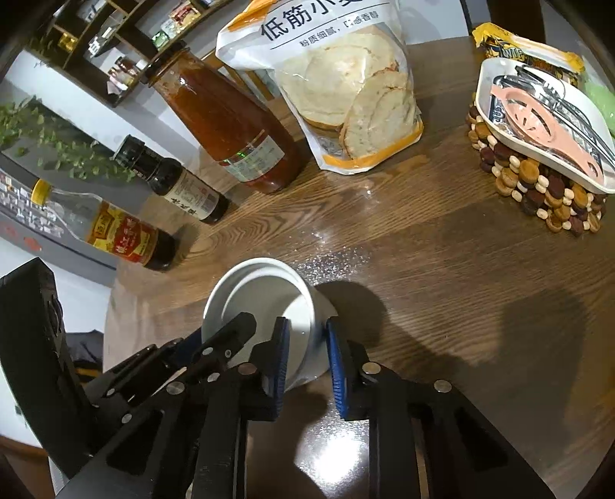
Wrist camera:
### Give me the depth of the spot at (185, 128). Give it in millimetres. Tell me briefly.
Roughly 1084 millimetres.

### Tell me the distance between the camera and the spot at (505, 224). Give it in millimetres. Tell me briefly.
128 millimetres from the camera.

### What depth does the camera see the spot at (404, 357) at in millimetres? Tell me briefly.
Approximately 139 millimetres.

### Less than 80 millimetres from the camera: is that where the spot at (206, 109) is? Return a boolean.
False

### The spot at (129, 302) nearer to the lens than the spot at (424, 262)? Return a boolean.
False

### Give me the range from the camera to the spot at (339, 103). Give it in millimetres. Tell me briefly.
Roughly 138 millimetres.

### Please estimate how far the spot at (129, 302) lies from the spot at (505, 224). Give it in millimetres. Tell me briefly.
I get 566 millimetres.

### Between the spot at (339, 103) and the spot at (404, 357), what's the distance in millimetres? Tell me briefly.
Around 180 millimetres.

